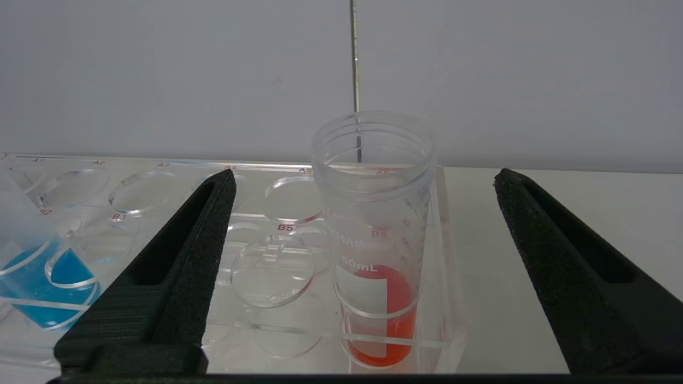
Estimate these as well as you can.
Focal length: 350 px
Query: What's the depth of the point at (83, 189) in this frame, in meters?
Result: 0.288 m
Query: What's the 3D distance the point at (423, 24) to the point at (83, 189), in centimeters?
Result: 29.8 cm
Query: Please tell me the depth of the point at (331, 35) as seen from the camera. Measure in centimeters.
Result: 23.0 cm
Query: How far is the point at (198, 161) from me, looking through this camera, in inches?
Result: 11.8 in
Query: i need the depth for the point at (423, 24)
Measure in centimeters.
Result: 21.8 cm
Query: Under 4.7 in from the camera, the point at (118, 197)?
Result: no
